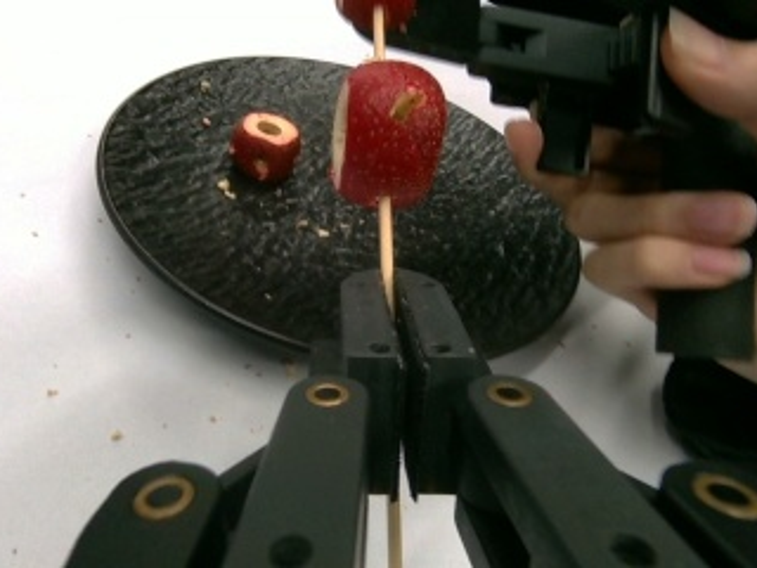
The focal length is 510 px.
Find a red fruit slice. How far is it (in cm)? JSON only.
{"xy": [391, 117], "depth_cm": 8.4}
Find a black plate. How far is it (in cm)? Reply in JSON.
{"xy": [259, 252], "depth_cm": 19.2}
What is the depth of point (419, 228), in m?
0.23
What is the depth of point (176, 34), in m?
0.33
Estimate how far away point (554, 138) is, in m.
0.16
